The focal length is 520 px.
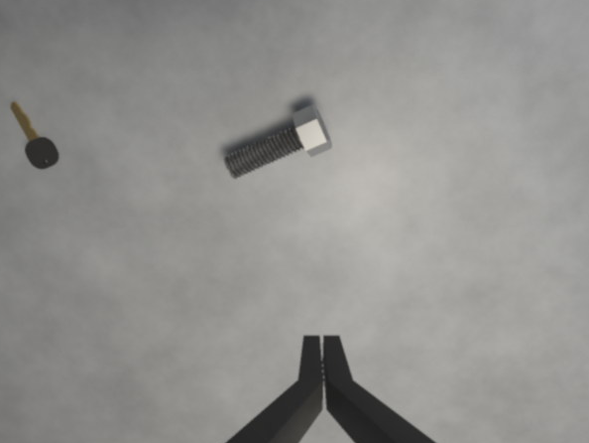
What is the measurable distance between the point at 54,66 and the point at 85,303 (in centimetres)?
20.5

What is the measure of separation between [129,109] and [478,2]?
0.273 metres

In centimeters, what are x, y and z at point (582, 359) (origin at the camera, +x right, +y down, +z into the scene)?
(25.5, 12.2, 46.0)

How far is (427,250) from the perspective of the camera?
43.3cm

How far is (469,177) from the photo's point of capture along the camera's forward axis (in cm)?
41.1

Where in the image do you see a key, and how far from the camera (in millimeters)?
[36,143], 414 millimeters

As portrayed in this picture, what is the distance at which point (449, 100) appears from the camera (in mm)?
392

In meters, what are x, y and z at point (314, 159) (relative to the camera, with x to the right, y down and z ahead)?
(0.016, -0.049, 0.412)

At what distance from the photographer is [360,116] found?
39.9 cm

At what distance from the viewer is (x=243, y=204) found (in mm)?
427

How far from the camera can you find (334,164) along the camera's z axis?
412 millimetres

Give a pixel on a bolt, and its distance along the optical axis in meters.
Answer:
(283,144), 0.386 meters

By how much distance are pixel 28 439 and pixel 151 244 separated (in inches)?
10.05

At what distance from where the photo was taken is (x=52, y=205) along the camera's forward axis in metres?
0.435

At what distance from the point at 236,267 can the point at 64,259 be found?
0.150 m

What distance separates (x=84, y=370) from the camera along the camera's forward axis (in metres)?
0.489
